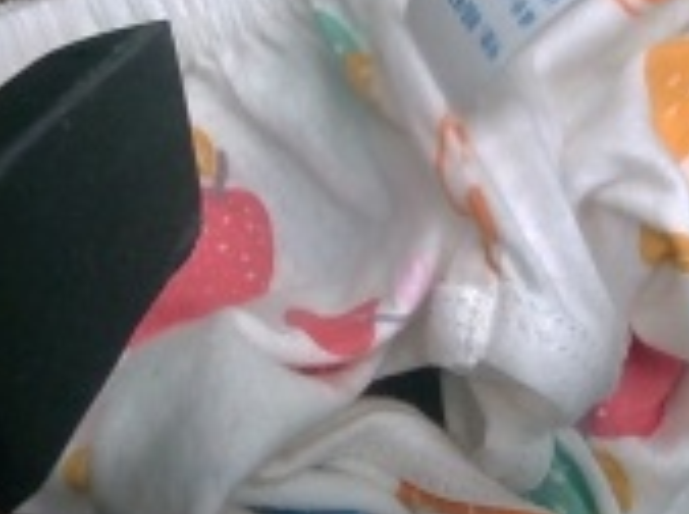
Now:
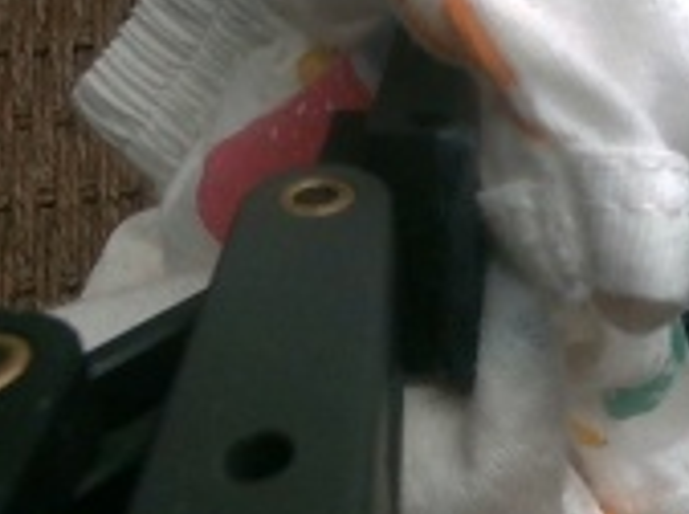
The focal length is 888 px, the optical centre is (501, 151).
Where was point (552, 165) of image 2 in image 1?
moved
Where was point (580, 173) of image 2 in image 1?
moved
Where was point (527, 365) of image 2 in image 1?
out of view
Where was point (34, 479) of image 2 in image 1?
on the gripper
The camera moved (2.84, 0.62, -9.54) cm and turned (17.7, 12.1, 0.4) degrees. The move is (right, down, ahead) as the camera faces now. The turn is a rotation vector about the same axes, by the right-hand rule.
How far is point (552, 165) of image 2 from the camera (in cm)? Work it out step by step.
Same point in image 1: it moved, so can't triangulate
Depth by eye ≈ 8.2 cm
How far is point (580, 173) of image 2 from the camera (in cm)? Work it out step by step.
Same point in image 1: it moved, so can't triangulate
Depth by eye ≈ 8.0 cm
